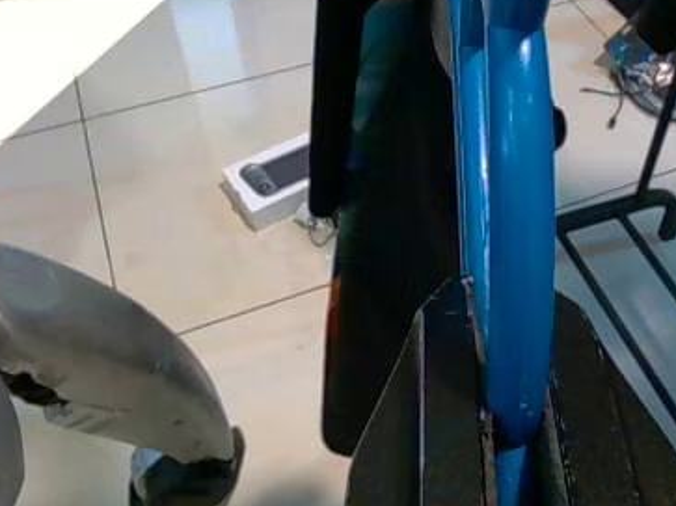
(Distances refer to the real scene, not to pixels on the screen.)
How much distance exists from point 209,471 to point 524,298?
0.70 meters

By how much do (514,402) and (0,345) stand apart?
48.0 cm

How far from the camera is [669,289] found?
1031 millimetres

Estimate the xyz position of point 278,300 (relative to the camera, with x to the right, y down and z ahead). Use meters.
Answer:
(-0.092, 0.072, 1.237)

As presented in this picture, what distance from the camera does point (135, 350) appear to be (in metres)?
0.58

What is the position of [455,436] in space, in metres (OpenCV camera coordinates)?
(0.011, 0.017, 0.070)

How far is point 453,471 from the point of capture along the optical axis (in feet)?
0.22

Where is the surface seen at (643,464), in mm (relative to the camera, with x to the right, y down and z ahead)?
(29, 20, 69)

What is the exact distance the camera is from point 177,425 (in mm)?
653

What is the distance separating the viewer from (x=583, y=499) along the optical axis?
0.215ft

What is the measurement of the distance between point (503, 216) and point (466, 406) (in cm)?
1.9

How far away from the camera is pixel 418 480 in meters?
0.07

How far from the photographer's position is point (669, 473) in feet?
0.23

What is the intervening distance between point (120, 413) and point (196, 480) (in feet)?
0.52

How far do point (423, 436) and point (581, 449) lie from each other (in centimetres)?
1.5

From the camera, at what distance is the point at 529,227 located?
6.6 centimetres

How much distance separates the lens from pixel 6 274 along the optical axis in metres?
0.51

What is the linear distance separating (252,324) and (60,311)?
2.246 ft
